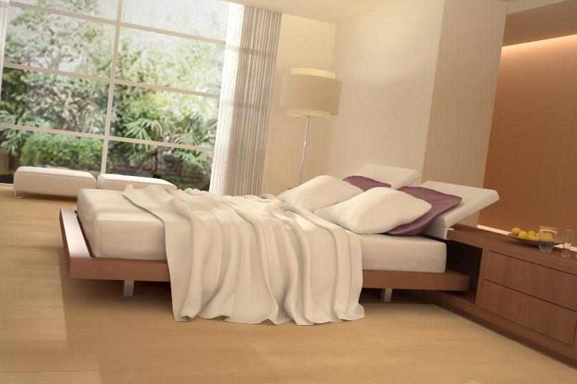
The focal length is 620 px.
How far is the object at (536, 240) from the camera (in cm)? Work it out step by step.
Edges: (508, 236), (562, 243)
Physical size ≈ 34.4 cm
Size in pixels = √((562 - 508)² + (243 - 236)²) = 54 px
Depth = focal length × physical size / size in pixels = 620 × 34.4 / 54 = 395.0 cm
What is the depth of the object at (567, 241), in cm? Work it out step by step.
Edges: (569, 229), (564, 257)
Physical size ≈ 15.9 cm
Size in pixels = √((569 - 564)² + (257 - 229)²) = 28 px
Depth = focal length × physical size / size in pixels = 620 × 15.9 / 28 = 352.1 cm
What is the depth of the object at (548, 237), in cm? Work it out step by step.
Edges: (547, 226), (547, 252)
Physical size ≈ 15.2 cm
Size in pixels = 252 - 226 = 26 px
Depth = focal length × physical size / size in pixels = 620 × 15.2 / 26 = 362.5 cm
